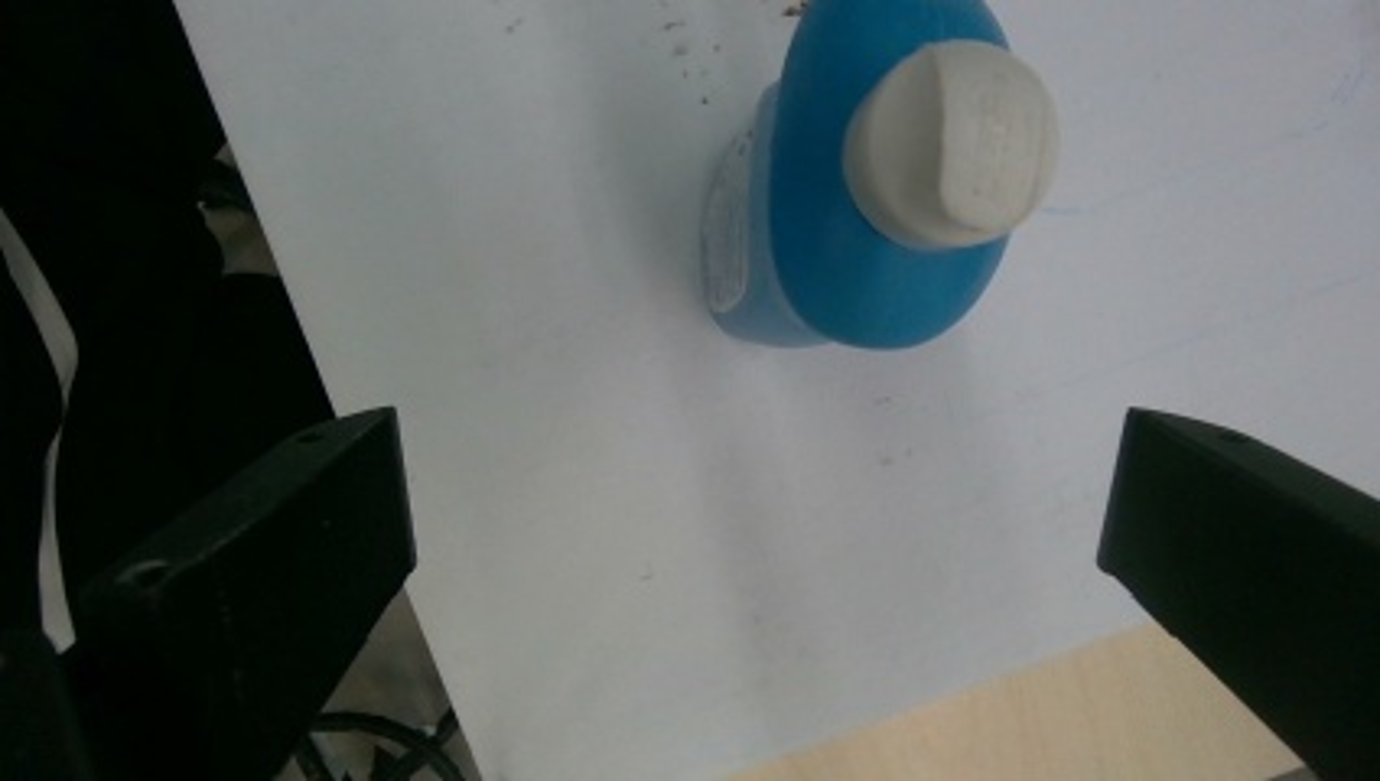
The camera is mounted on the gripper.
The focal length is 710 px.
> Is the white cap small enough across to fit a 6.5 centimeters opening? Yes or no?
Yes
